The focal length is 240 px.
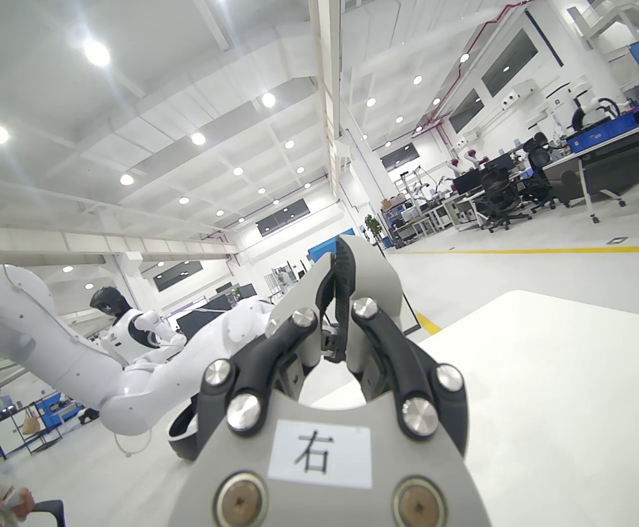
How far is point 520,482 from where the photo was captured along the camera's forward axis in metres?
0.20

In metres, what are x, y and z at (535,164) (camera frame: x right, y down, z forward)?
(3.111, -1.237, 3.262)

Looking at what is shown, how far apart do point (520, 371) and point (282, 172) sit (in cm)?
694.2

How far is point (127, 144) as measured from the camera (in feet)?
11.87

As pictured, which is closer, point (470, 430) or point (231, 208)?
point (470, 430)

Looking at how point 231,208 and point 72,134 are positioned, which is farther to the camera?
point 231,208

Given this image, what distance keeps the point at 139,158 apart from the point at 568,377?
5350 mm

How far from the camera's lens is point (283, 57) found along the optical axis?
3.56 m

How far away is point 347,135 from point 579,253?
16.645 feet

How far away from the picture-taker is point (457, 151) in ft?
23.79

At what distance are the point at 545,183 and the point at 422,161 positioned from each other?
14.419ft

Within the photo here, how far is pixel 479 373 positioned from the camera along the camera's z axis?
382 mm

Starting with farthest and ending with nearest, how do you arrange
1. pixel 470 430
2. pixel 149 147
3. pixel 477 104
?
pixel 477 104
pixel 149 147
pixel 470 430

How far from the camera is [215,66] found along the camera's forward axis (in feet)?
10.73

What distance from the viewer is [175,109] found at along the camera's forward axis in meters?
3.50

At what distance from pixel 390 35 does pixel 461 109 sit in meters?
4.40

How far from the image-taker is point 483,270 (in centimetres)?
264.7

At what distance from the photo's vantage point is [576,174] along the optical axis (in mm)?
2576

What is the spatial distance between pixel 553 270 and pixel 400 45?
4.92m

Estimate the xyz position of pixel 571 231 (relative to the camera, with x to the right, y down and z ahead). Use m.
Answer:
(2.576, -0.189, 2.271)

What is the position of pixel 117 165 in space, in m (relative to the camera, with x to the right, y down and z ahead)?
(-3.479, -1.447, 3.838)

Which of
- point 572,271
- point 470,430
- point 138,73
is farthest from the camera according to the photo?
point 138,73

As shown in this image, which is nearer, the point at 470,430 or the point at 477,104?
the point at 470,430
